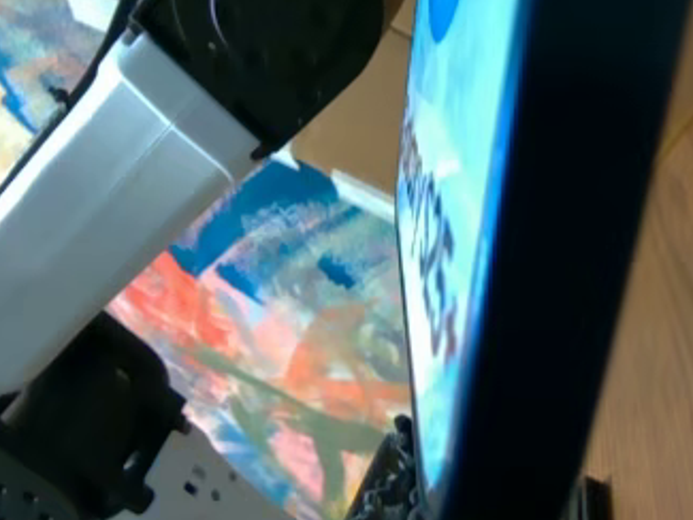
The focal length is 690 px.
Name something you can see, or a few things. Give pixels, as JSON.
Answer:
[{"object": "phone", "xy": [572, 152]}]

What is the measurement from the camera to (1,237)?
0.878ft

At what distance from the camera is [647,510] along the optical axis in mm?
514

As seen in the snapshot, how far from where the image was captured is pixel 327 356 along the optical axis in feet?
3.66

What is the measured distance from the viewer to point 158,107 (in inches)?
8.73

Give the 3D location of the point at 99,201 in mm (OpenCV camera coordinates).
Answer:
(-84, -20, 248)

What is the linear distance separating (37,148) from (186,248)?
2.683ft

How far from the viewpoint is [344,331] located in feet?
3.53

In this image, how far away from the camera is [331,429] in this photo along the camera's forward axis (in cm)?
121.5

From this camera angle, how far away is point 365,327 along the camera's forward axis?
3.478 feet

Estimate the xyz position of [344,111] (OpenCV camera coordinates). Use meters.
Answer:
(0.000, -0.184, 0.856)

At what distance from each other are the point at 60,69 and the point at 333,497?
866 mm

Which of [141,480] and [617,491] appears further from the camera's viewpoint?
[617,491]

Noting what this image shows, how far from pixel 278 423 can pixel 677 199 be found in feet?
2.61

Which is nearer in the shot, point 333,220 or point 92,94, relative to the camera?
point 92,94

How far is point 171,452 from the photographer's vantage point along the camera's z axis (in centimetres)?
36.8

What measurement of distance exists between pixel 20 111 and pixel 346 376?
0.61 m

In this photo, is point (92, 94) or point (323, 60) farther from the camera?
point (92, 94)
